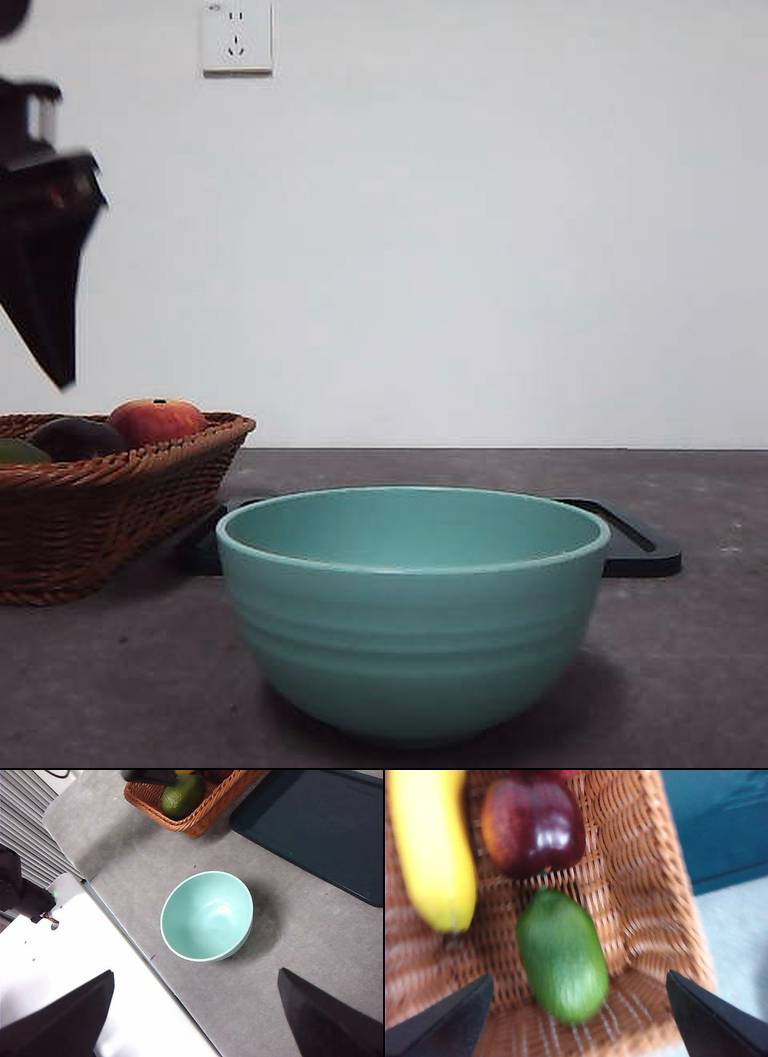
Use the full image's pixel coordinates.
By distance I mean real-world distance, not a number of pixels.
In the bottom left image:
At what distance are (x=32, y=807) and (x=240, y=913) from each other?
1.337m

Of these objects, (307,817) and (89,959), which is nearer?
(307,817)

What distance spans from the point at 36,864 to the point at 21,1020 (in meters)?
1.623

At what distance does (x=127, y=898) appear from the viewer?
0.459 meters

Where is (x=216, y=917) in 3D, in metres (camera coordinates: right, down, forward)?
(0.028, 0.007, 0.375)

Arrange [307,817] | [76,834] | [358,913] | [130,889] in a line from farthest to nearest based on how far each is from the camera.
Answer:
[76,834]
[130,889]
[307,817]
[358,913]

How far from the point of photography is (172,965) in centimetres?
37.7

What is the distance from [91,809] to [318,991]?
643 millimetres

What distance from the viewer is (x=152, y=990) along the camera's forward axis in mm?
372

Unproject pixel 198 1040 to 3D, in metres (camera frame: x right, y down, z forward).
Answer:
(0.003, 0.153, 0.323)

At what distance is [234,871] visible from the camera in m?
0.401

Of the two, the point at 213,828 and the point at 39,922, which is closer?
the point at 213,828

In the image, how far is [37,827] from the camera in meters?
1.348

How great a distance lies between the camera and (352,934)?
0.305 metres

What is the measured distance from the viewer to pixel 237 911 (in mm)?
361

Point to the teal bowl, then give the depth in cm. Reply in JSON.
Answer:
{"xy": [208, 914], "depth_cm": 37.9}

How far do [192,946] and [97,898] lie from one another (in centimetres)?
23.6

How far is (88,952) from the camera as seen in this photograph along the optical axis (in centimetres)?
44.1
